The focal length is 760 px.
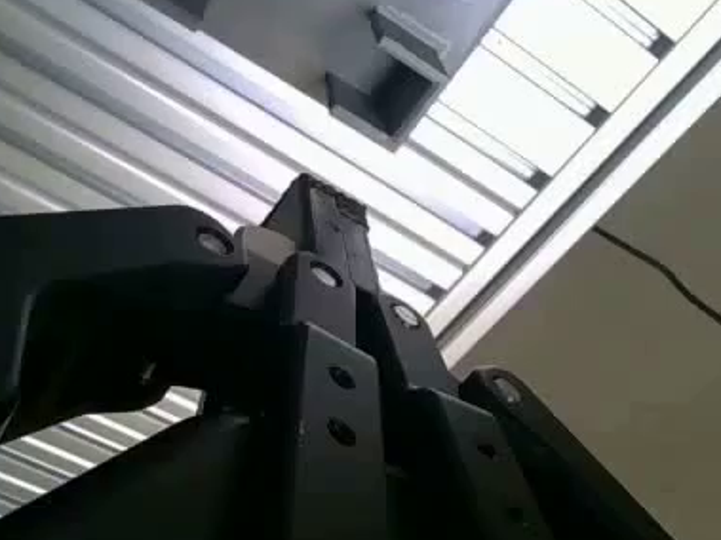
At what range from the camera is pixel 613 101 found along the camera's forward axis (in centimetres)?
35.5

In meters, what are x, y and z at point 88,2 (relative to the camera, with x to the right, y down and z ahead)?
(-0.116, -0.114, 0.307)

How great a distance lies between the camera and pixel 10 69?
31.9 cm

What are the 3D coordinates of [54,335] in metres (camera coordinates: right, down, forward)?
(-0.037, 0.008, 0.088)

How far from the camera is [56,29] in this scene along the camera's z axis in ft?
1.024

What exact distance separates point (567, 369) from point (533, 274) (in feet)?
3.495

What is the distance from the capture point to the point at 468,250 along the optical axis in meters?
0.394

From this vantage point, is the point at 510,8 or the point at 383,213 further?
the point at 383,213

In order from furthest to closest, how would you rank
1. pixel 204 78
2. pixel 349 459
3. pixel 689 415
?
pixel 689 415, pixel 204 78, pixel 349 459

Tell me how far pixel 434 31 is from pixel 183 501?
282mm

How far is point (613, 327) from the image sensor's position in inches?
53.75

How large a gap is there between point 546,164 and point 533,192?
0.053ft

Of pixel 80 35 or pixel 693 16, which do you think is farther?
pixel 693 16

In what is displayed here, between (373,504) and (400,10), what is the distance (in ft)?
0.899

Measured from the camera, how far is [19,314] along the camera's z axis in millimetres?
76

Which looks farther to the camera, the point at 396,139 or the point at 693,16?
the point at 693,16

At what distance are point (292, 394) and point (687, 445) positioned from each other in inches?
65.70

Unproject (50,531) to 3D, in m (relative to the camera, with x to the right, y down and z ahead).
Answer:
(-0.026, 0.022, 0.062)

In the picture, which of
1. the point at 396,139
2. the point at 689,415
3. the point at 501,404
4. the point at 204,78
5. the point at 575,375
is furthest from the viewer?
the point at 689,415

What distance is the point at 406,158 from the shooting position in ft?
1.190

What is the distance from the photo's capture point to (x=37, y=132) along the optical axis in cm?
33.6

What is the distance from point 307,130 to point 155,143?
7.2 centimetres

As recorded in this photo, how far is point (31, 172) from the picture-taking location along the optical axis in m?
0.347
